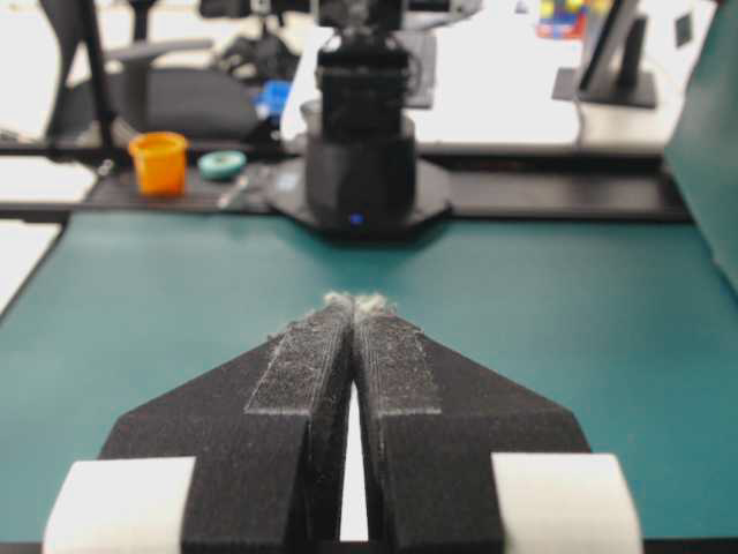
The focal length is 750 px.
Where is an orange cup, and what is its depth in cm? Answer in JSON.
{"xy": [157, 162], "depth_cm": 85.3}
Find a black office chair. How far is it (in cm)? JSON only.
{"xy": [174, 94], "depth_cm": 193.2}
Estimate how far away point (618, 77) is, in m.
1.291
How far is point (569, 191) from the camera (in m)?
0.893
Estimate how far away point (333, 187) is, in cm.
78.9
